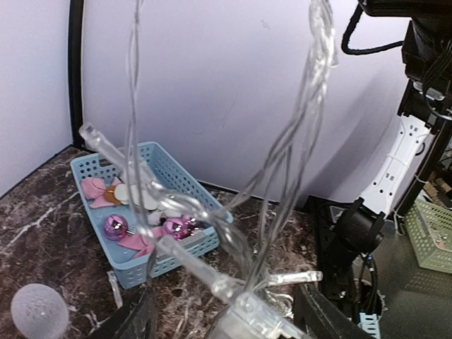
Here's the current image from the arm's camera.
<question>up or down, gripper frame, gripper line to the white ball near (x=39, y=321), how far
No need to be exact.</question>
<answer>down by 0.21 metres</answer>
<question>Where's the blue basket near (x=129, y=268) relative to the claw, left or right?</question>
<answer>left</answer>
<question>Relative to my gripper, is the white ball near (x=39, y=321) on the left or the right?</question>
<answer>left</answer>
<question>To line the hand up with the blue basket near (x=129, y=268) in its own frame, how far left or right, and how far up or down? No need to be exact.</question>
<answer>left by 0.12 metres; down by 0.14 metres</answer>
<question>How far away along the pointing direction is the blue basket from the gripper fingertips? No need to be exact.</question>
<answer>0.14 metres</answer>
